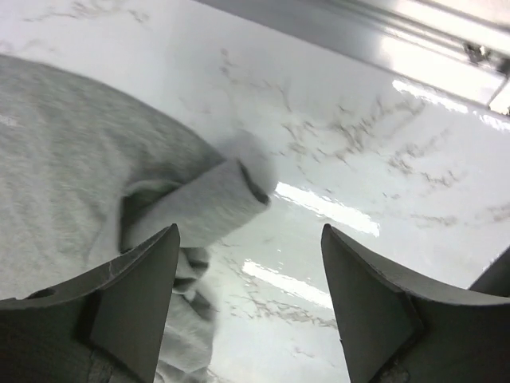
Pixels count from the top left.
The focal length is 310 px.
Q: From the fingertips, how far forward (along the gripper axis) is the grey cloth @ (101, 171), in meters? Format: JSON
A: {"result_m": 0.089}
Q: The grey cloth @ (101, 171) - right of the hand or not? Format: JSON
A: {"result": false}
